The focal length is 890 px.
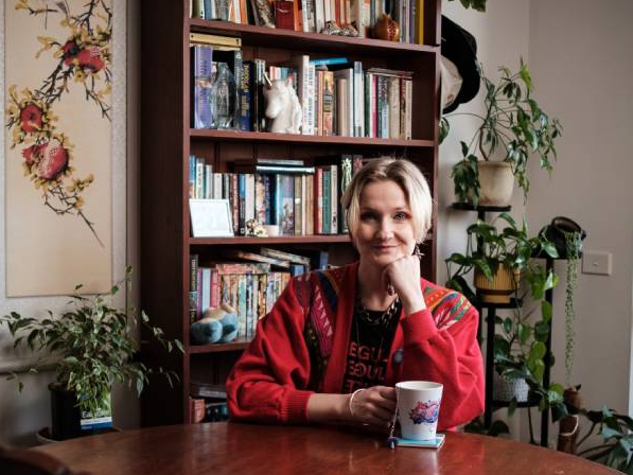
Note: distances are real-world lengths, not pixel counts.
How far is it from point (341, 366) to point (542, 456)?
529 mm

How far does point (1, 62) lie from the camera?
283cm

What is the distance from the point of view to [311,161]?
3.42 meters

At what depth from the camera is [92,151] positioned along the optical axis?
301 cm

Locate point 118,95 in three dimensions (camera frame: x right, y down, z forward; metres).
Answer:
(-0.68, -0.48, 3.06)

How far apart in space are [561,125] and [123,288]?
6.41 ft

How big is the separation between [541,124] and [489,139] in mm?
214

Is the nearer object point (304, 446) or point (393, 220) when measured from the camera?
point (304, 446)

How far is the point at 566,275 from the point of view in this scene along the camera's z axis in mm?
3705

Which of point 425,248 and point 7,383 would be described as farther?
point 425,248

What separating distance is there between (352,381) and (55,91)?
155 cm

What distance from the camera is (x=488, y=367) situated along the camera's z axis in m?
3.45

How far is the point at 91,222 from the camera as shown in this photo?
3.02 meters

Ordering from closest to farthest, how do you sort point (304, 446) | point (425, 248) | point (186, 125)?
1. point (304, 446)
2. point (186, 125)
3. point (425, 248)

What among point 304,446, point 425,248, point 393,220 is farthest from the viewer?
point 425,248

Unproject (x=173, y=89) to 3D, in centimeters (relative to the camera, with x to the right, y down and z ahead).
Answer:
(-46, -48, 290)

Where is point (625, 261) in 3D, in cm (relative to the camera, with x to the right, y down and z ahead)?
(122, 9, 353)

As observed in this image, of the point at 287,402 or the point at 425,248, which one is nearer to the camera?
the point at 287,402

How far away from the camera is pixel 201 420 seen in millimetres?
2952

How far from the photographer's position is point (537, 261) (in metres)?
3.82

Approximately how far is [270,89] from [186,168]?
17.8 inches

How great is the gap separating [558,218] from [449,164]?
20.3 inches

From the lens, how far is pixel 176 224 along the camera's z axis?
2902 millimetres
